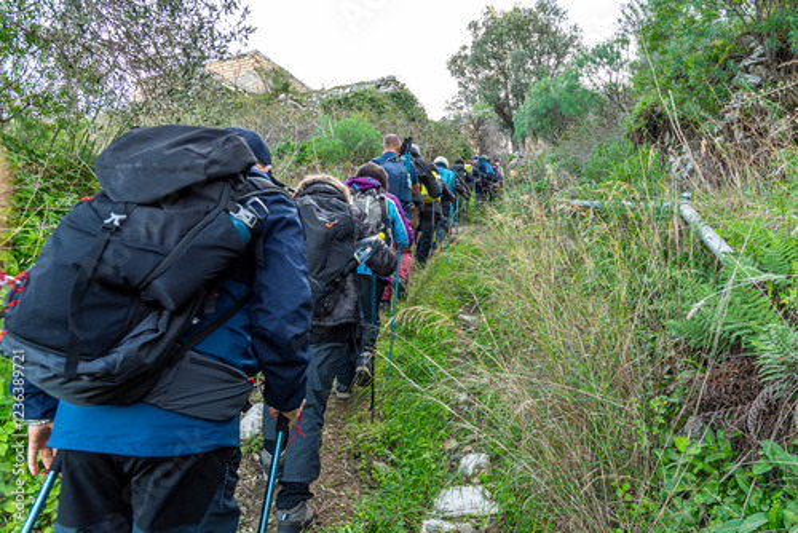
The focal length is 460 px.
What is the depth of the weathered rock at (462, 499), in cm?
275.4
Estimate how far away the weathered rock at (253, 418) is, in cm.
397.5
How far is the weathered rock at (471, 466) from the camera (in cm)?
298.2
